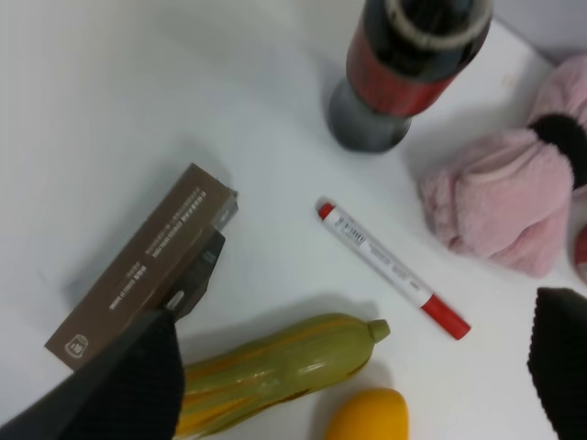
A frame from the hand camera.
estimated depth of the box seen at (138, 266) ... 35.4 centimetres
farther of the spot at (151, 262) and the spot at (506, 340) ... The spot at (506, 340)
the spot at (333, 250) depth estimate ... 42.7 centimetres
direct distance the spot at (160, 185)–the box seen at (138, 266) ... 9.2 centimetres
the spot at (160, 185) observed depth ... 42.7 centimetres
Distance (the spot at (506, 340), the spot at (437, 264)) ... 8.1 centimetres
